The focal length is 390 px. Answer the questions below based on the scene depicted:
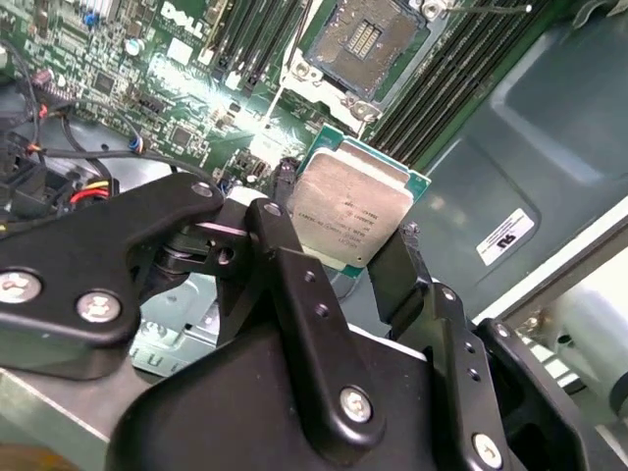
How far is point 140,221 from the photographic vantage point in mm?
85

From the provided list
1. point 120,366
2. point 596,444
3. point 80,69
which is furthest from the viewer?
point 80,69

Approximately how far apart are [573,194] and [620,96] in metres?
0.05

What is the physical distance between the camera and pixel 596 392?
0.35 meters

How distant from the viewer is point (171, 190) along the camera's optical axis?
3.96 inches

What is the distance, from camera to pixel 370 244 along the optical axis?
15.5 cm

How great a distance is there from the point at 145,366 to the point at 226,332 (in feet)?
0.77

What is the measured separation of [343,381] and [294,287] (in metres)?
0.02

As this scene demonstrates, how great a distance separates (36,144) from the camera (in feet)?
0.86

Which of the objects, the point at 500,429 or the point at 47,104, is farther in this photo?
the point at 47,104

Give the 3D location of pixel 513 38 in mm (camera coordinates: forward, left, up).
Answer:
(238, -124, 120)

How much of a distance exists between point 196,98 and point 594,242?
238 millimetres

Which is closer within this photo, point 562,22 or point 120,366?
point 120,366

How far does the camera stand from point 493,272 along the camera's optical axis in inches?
7.38

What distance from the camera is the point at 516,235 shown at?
0.610ft

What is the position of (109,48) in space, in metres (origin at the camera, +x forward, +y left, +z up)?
(0.245, 0.129, 0.117)

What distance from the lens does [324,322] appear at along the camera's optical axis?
77mm

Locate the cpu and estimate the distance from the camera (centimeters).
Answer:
(354, 212), 14.7 centimeters
